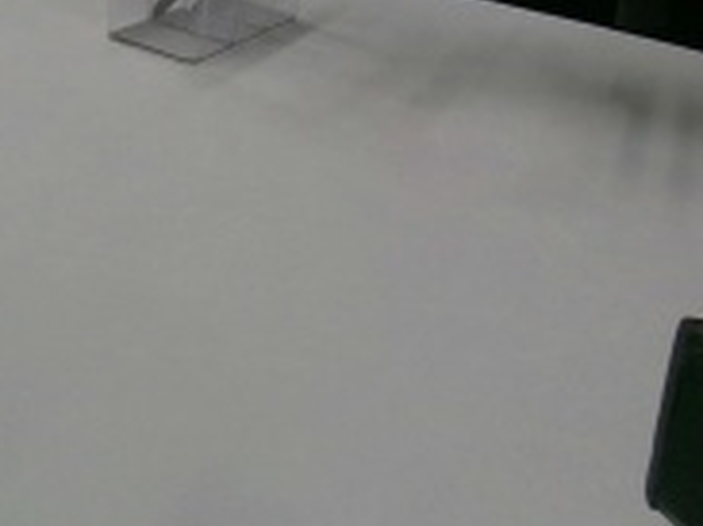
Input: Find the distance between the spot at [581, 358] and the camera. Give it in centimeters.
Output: 28.5cm
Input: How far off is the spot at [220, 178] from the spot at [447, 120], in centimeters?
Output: 14.5cm
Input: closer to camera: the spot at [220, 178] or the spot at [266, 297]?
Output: the spot at [266, 297]
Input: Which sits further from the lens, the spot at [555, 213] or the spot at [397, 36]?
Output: the spot at [397, 36]
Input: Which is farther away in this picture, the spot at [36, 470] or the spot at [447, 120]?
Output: the spot at [447, 120]
